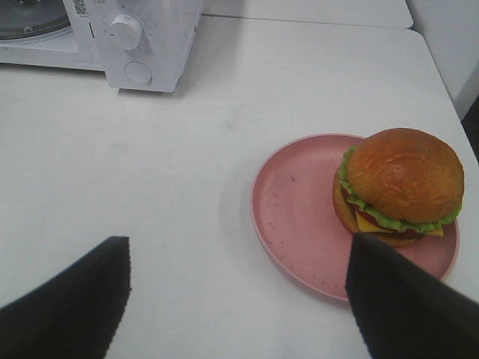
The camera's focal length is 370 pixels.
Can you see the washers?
no

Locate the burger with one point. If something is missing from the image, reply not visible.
(397, 187)

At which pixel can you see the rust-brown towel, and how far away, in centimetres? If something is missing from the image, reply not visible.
not visible

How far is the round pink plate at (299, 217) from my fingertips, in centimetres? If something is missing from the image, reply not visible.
Approximately 29.8 centimeters.

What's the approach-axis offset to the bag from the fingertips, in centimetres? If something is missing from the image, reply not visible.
not visible

